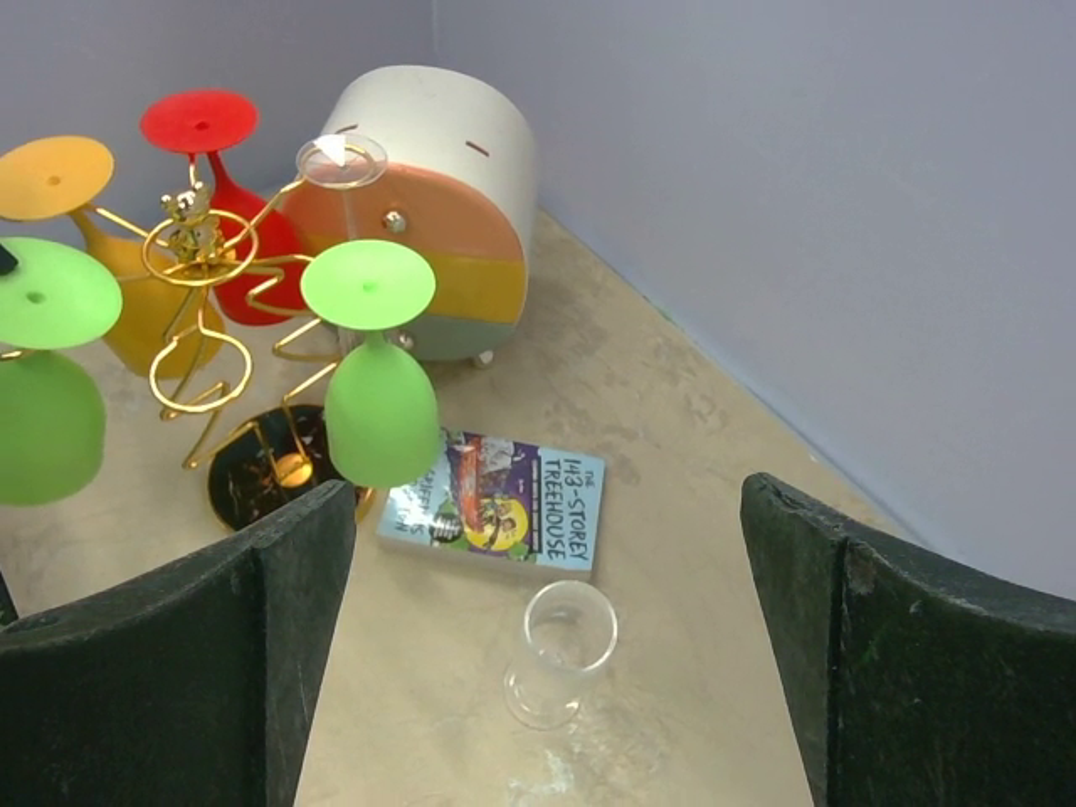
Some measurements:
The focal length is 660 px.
<question>A card covers exactly one half of the image, left or right. Which half must it be if the disc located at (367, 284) is hidden?</question>
<answer>left</answer>
<question>If this were one lens of a stereo pair, which would show the larger disparity between left and right images: the book or the disc?</question>
<answer>the disc</answer>
<question>If the disc is ranked as less distant from the camera than the book, is that ranking wrong or correct?</question>
<answer>correct</answer>
